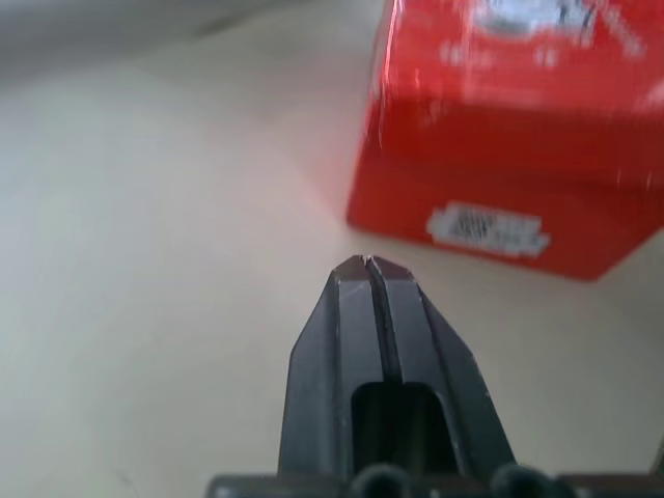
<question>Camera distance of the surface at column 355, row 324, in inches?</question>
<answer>2.6 in.</answer>
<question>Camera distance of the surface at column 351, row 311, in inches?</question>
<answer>2.7 in.</answer>
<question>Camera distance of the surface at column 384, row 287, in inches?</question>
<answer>3.0 in.</answer>
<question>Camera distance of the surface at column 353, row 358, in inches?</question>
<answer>2.4 in.</answer>
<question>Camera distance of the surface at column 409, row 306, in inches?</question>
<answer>2.8 in.</answer>
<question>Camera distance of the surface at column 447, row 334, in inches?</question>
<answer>2.7 in.</answer>
